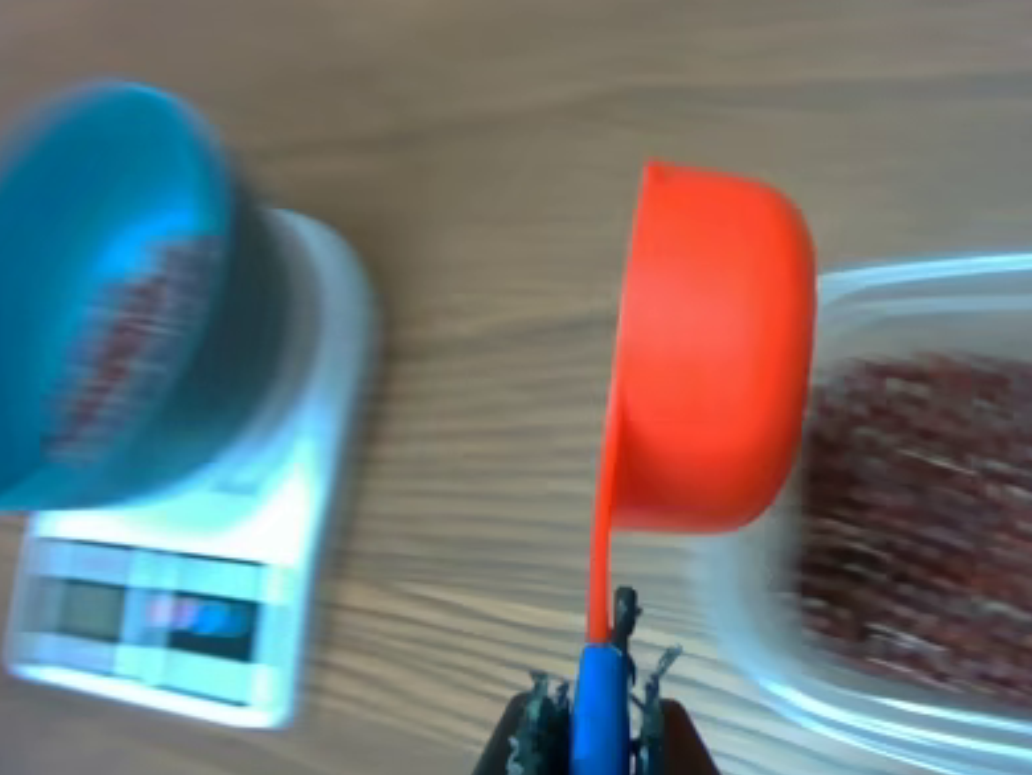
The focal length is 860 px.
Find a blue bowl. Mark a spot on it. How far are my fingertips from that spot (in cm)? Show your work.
Where the fingertips would meet: at (623, 742), depth ≈ 9.5 cm
Blue bowl: at (107, 189), depth ≈ 37.1 cm
Forward = object depth − fingertip depth = 37.1 − 9.5 = 27.6 cm
Right of the fingertips ≈ -22.5 cm
Down from the fingertips ≈ -13.8 cm
Straight-line distance = √(forward² + right² + down²) = √(27.6² + (-22.5)² + (-13.8)²) = 38.2 cm
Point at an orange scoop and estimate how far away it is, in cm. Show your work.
Pixel: (718, 289)
Edges: (611, 400), (799, 425)
Size in pixels = √((799 − 611)² + (425 − 400)²) = 190 px
True size ≈ 2.9 cm
Distance = focal length × true size ÷ size in pixels = 860 × 2.9 ÷ 190 = 13.1 cm
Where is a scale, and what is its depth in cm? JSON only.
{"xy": [160, 614], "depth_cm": 35.8}
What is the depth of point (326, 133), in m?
0.441
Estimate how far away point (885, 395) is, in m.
0.242
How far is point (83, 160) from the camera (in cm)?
35.9
